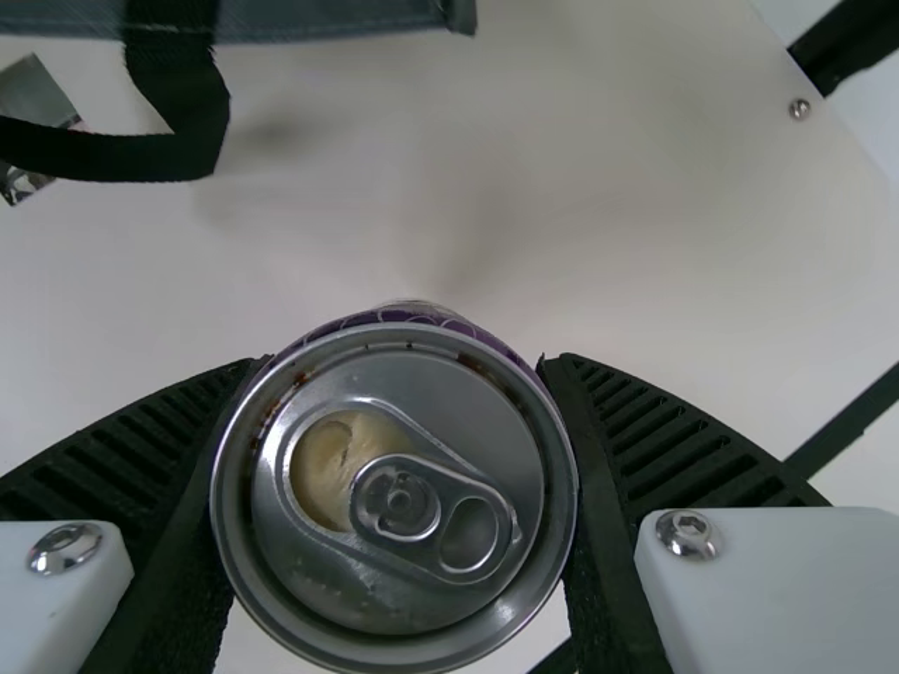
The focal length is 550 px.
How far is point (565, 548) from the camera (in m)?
0.085
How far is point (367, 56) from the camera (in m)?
0.323
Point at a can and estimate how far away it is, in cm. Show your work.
Pixel: (395, 490)
Opposite edges: (220, 552), (567, 436)
Span in the image = sqrt((567 - 220)**2 + (552 - 436)**2) = 366 px
Physical span ~ 5.5 cm
Depth = focal length * physical span / span in the image = 550 * 5.5 / 366 = 8.3 cm
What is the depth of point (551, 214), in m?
0.325
